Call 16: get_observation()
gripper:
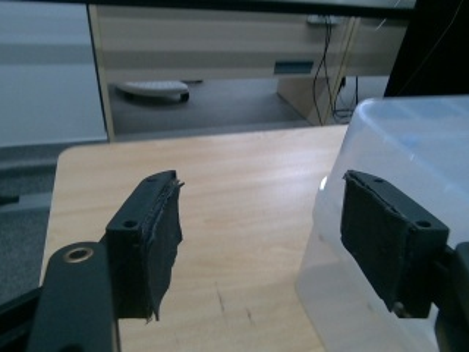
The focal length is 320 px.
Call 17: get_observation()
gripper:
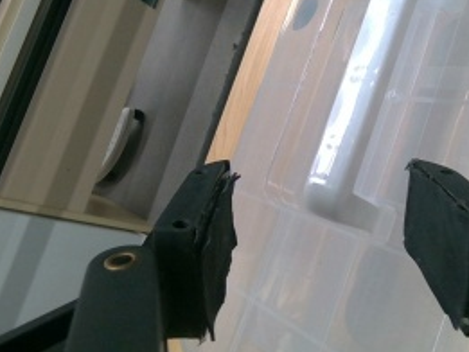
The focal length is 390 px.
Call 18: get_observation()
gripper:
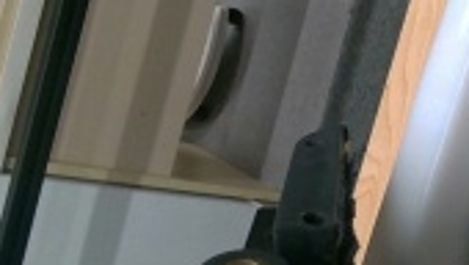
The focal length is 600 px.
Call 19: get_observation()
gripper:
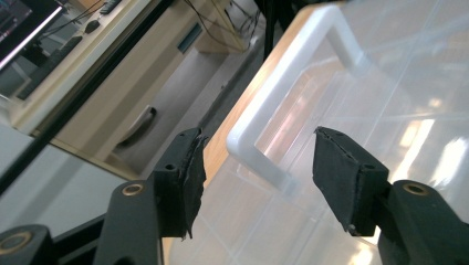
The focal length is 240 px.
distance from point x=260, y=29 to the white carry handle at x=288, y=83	1.76 metres
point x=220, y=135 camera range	0.52 metres
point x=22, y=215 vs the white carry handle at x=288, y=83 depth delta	0.93 metres
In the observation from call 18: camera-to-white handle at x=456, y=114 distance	0.09 metres
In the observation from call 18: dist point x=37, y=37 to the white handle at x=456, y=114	1.21 metres
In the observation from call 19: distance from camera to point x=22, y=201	1.06 metres
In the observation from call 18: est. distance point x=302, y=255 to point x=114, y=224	1.32 metres
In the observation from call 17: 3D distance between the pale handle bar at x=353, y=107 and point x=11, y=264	1.39 metres
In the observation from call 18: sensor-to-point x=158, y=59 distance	1.36 metres
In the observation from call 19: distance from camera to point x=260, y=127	0.14 metres
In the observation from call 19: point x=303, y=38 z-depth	0.15 metres
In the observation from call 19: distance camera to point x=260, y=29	1.74 metres
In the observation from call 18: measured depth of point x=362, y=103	1.35 metres
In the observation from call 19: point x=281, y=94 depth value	0.14 metres
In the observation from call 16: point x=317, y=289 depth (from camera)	0.26 metres
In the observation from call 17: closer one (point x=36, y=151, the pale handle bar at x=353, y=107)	the pale handle bar at x=353, y=107
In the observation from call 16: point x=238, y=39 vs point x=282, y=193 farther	point x=238, y=39
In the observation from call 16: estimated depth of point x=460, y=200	0.15 metres
